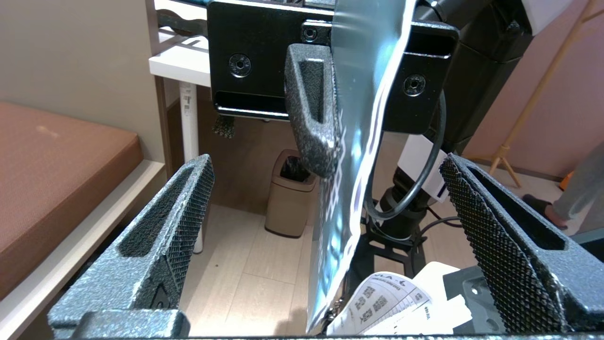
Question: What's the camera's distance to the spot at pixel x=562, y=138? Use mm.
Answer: 1920 mm

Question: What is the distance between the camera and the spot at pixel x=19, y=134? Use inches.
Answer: 27.7 in

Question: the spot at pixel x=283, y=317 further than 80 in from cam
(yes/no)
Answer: No

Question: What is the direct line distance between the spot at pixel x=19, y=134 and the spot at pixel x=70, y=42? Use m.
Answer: 0.242 m

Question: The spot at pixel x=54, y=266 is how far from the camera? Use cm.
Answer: 56.6 cm

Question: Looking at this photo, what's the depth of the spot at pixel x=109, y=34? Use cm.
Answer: 66.2 cm

